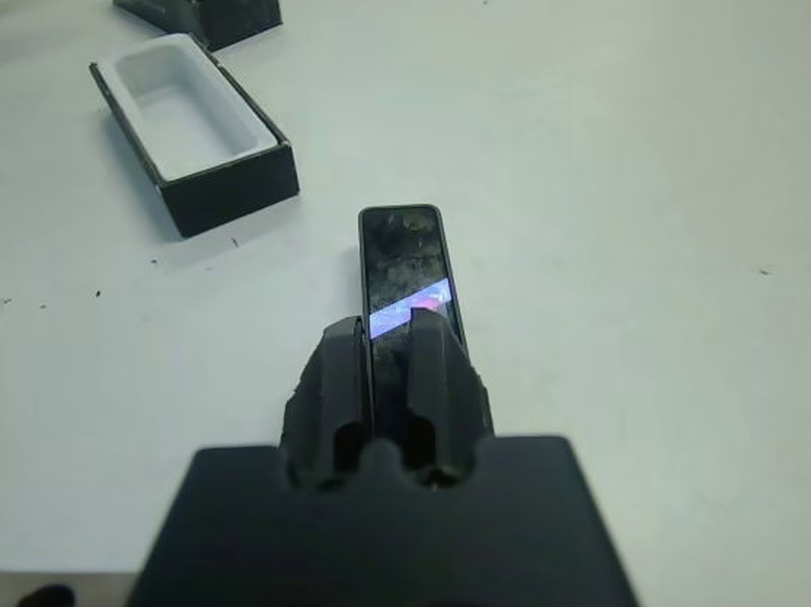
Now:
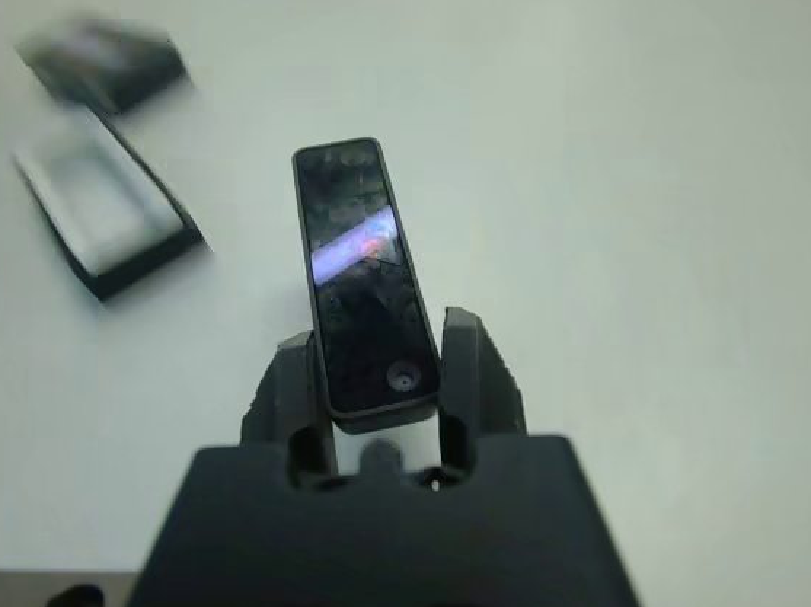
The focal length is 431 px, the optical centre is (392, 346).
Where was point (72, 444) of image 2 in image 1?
[139, 385]
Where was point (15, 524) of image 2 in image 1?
[66, 469]
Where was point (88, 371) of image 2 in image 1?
[158, 305]
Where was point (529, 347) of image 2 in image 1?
[669, 346]
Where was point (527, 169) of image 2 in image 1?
[657, 155]
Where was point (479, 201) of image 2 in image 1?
[606, 181]
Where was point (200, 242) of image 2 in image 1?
[292, 180]
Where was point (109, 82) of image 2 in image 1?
out of view
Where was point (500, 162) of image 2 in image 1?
[626, 143]
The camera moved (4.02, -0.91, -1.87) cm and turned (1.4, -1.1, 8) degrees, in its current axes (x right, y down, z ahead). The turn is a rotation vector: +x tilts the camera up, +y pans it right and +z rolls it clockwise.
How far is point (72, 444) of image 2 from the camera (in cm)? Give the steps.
In image 1: (139, 385)
Lens distortion: small
Without the rotation = (139, 385) rotated by (-1.4, 1.1, -8) degrees = (158, 429)
Disparity in x = 158 - 72 = 86 px
Pixels from centre = 158 - 392 = -234 px
Depth = (focal length * move right - pixels from centre * move ahead) / disparity = (431 * 4.02 - (-234) * (-1.87)) / 86 = (1732.62 - 437.58) / 86 = 1295.04 / 86 = 15.1 cm
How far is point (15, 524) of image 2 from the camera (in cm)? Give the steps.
In image 1: (66, 469)
Lens distortion: small
Without the rotation = (66, 469) rotated by (-1.4, 1.1, -8) degrees = (97, 522)
Disparity in x = 97 - 15 = 82 px
Pixels from centre = 97 - 392 = -295 px
Depth = (focal length * move right - pixels from centre * move ahead) / disparity = (431 * 4.02 - (-295) * (-1.87)) / 82 = (1732.62 - 551.65) / 82 = 1180.97 / 82 = 14.4 cm
